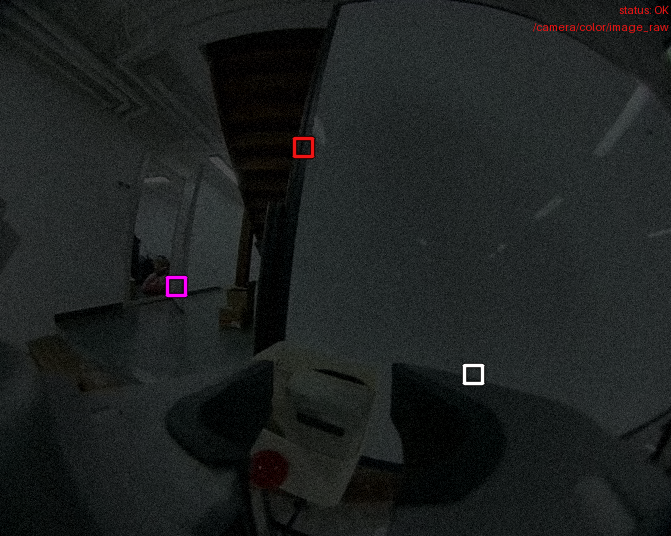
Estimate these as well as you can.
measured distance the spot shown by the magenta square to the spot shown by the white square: 313.5 cm
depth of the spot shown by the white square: 15.3 cm
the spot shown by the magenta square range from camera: 218.3 cm
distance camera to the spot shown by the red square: 21.2 cm
